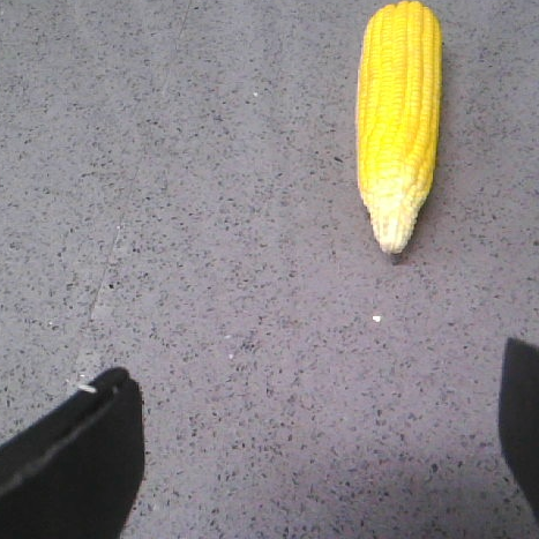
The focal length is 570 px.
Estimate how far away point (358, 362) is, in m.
0.28
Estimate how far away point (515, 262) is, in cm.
30.9
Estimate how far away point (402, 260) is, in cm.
31.1
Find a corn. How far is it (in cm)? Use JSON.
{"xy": [398, 99], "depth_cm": 31.8}
